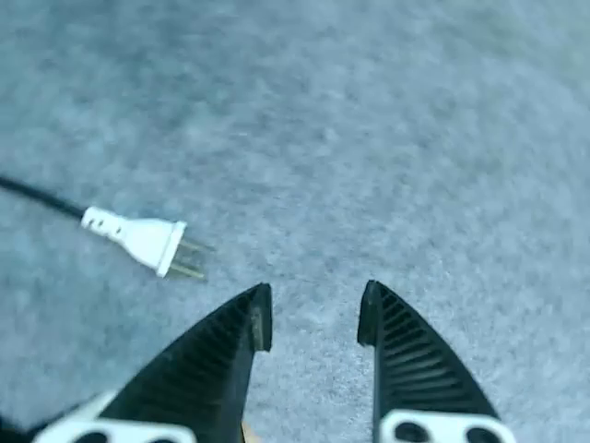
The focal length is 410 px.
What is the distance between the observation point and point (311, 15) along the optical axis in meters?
0.153

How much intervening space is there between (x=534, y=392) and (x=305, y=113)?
0.189m

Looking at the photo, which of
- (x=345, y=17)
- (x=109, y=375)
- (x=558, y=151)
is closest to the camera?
(x=345, y=17)

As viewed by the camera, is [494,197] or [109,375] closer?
[494,197]

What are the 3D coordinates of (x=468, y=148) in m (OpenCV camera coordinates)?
(0.067, -0.031, 0.172)

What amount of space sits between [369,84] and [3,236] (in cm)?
16.5

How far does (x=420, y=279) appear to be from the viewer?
19.3 cm

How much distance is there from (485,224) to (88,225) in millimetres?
171

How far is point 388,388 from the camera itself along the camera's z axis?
86 millimetres

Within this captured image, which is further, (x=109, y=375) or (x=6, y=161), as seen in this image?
(x=109, y=375)

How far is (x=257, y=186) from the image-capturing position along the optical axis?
174mm

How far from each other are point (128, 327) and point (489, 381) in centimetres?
18.3

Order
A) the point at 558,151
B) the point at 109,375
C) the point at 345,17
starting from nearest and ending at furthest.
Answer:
the point at 345,17
the point at 558,151
the point at 109,375

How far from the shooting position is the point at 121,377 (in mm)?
204

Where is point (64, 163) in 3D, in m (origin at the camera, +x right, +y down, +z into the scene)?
(-0.097, -0.023, 0.167)

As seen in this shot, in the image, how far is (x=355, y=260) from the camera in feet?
0.619

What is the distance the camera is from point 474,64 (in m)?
0.162

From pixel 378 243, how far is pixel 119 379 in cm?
14.2

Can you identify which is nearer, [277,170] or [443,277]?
[277,170]

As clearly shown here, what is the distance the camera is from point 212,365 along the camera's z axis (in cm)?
9.2

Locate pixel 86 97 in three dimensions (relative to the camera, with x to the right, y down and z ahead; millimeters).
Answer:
(-84, -48, 159)

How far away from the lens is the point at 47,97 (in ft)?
0.520

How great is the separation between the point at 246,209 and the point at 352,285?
0.061m
